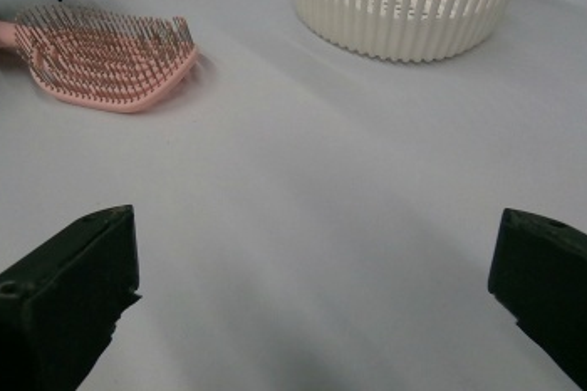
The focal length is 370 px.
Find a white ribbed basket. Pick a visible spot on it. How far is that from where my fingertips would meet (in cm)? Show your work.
Where the fingertips would meet: at (305, 210), depth ≈ 11.2 cm
White ribbed basket: at (416, 26), depth ≈ 21.2 cm
Forward = object depth − fingertip depth = 21.2 − 11.2 = 10.0 cm
Right of the fingertips ≈ 7.3 cm
Down from the fingertips ≈ -10.2 cm
Straight-line distance = √(forward² + right² + down²) = √(10.0² + 7.3² + (-10.2)²) = 16.0 cm
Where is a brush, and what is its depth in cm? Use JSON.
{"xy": [108, 59], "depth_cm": 24.5}
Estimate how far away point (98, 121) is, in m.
0.23
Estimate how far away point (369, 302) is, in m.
0.15
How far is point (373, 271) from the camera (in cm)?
15.7
